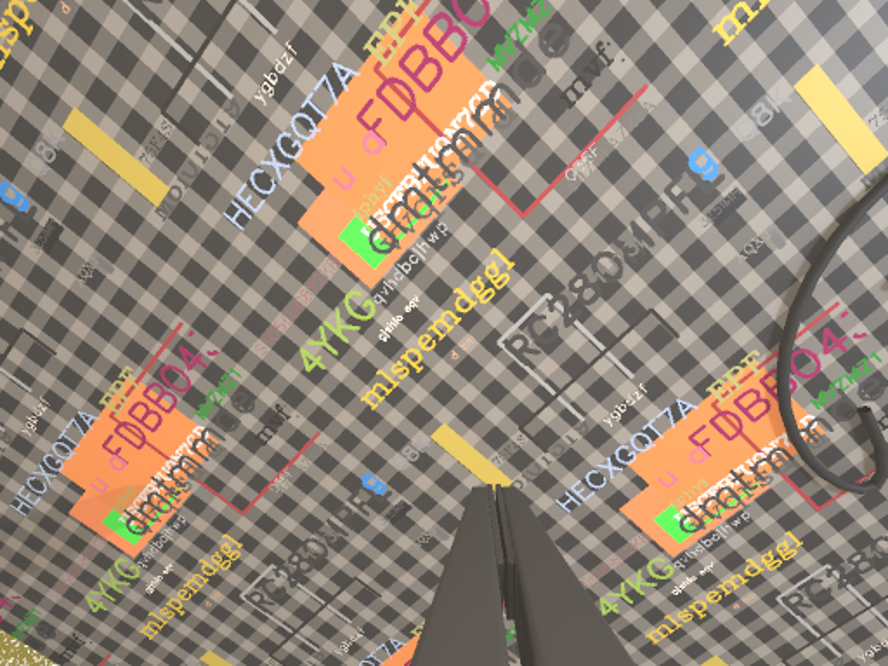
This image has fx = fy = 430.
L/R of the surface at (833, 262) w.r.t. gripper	right
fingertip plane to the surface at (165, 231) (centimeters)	12.7
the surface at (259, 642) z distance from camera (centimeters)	30.7
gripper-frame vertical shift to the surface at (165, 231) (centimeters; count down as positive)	-7.5
